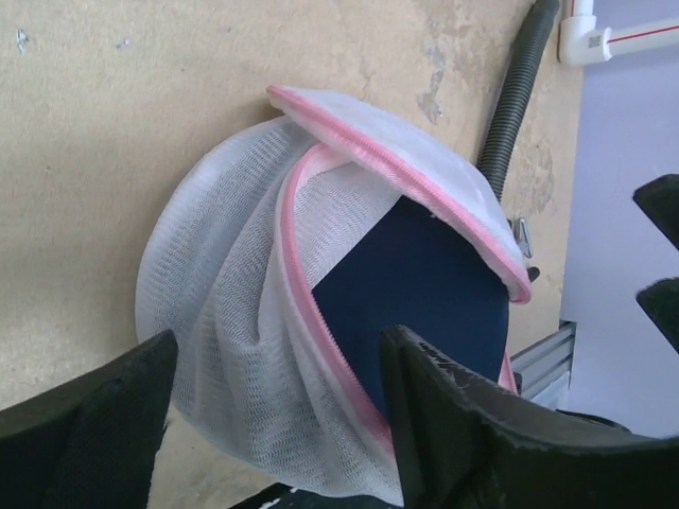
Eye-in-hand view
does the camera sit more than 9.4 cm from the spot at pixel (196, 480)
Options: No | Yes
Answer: Yes
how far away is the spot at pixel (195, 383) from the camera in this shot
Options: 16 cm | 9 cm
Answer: 16 cm
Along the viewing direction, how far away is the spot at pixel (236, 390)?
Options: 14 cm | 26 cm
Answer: 14 cm
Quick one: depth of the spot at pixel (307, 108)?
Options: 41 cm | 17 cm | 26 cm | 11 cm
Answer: 17 cm
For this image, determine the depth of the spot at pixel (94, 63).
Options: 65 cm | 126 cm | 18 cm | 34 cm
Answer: 18 cm
